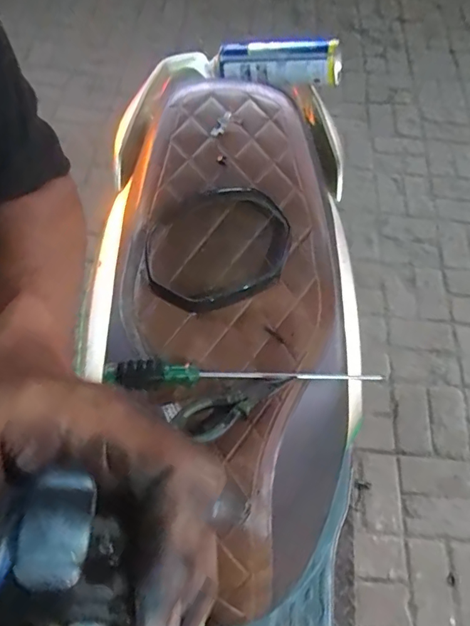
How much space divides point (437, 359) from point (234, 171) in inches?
43.55

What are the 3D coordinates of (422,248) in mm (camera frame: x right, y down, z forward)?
(659, -228, 1689)

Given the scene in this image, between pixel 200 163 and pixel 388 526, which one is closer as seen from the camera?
pixel 200 163

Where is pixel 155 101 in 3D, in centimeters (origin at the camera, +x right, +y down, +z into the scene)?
(-12.8, -34.0, 77.1)

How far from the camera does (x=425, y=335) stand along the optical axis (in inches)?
60.57

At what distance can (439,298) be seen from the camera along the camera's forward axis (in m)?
1.611

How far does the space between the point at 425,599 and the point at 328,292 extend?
94.4cm

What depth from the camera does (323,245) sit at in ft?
2.141

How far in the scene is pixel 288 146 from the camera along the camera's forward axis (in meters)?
0.695

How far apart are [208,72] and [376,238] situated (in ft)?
3.518

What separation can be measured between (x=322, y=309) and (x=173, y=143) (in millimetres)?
310

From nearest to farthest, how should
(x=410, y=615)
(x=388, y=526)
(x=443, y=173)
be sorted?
(x=410, y=615) < (x=388, y=526) < (x=443, y=173)

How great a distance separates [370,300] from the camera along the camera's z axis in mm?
1548

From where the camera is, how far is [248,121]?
2.318ft

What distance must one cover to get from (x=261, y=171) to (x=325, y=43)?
0.243 meters

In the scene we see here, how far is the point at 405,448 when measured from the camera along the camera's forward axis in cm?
137.0

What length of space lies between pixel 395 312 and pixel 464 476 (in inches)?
20.48

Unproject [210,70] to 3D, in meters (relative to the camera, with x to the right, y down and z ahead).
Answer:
(-0.041, -0.407, 0.803)

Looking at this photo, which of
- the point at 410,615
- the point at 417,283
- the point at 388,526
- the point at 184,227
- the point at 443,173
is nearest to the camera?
the point at 184,227

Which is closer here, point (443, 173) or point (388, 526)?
point (388, 526)

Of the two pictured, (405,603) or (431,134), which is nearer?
(405,603)

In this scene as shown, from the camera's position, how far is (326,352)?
2.026 ft

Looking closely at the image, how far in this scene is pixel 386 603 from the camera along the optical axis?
3.763 feet
